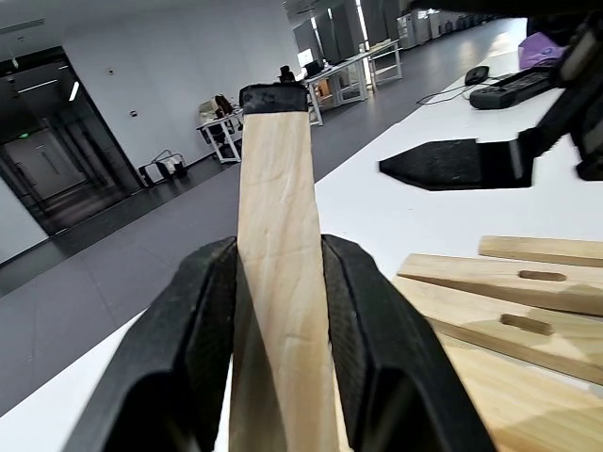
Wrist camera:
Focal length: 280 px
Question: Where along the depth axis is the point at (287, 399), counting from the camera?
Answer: It's roughly 2.9 in from the lens.

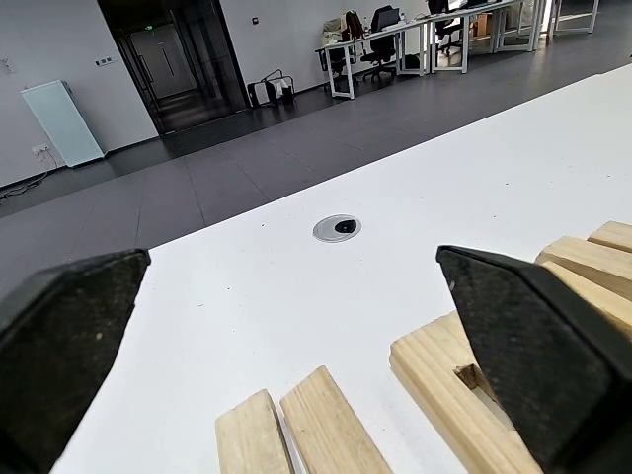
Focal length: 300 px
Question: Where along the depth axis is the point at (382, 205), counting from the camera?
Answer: It's roughly 16.3 in from the lens.

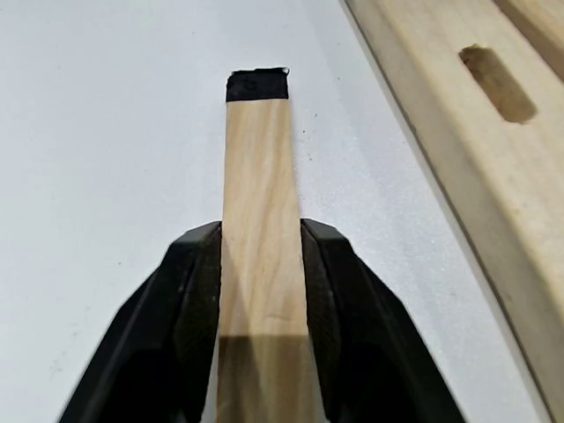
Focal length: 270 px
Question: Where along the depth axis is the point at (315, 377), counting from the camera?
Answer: It's roughly 3.0 in from the lens.

